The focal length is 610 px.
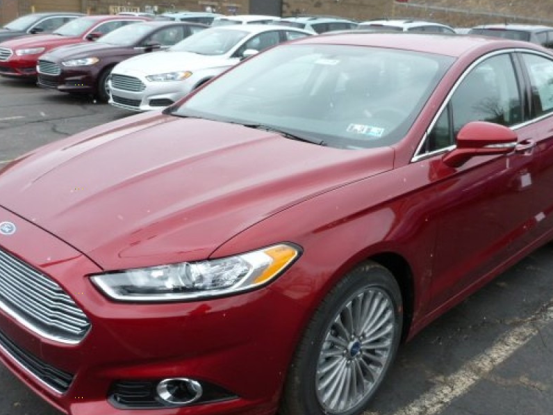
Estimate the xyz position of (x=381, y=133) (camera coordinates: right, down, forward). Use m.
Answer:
(0.53, -0.38, 3.09)

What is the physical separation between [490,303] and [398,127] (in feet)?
5.42

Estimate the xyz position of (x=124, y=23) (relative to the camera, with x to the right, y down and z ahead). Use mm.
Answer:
(-3636, -4377, 14753)

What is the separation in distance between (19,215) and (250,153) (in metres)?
1.05

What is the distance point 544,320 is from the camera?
12.7 ft

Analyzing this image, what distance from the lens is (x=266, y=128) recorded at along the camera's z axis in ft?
10.9

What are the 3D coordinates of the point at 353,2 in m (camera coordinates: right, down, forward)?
(5.54, -14.78, 44.17)

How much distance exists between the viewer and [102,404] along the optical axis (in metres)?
2.23

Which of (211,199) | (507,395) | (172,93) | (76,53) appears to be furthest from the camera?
(76,53)

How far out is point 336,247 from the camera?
2.42 metres

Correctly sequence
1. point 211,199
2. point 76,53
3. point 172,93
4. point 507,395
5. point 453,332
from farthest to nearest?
point 76,53
point 172,93
point 453,332
point 507,395
point 211,199

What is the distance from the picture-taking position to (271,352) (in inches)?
89.8

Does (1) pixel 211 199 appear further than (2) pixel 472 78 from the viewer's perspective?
No

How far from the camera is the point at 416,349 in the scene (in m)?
3.47

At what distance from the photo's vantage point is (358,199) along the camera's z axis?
2.59 m

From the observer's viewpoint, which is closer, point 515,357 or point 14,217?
point 14,217

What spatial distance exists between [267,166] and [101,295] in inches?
38.3

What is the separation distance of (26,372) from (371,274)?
144 centimetres

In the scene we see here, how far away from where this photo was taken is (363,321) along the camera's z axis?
2.70 metres

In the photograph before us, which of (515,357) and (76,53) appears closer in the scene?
(515,357)

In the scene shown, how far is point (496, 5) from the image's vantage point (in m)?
56.4

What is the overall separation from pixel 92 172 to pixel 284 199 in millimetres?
930

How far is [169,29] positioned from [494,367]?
36.7 ft
